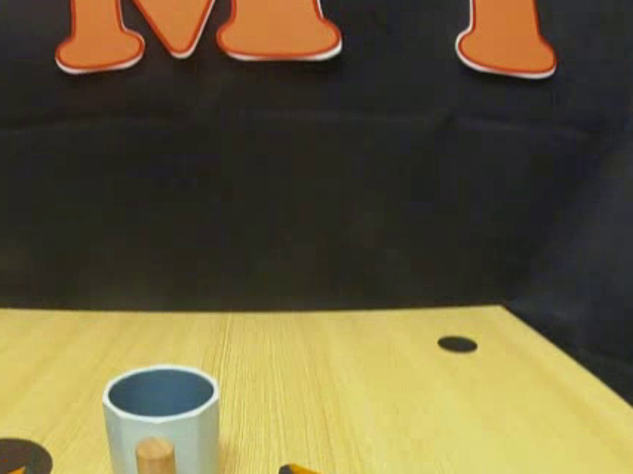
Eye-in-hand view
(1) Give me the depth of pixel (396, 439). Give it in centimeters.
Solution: 34.5 cm.
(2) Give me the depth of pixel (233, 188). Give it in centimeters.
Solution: 58.1 cm.
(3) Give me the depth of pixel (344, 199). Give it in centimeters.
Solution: 60.3 cm.
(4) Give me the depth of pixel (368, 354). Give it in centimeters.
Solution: 49.8 cm.
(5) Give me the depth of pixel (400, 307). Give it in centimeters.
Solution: 66.4 cm.
